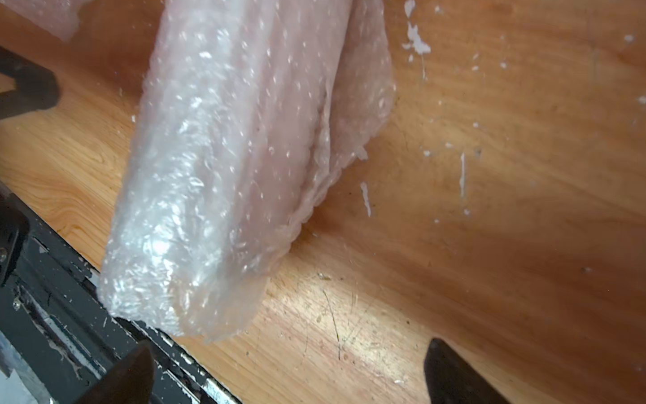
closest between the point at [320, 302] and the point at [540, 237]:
The point at [540, 237]
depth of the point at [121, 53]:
24.3 cm
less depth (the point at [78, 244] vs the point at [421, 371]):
The point at [421, 371]
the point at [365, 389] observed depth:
17.7 cm
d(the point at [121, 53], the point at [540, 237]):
32.5 cm
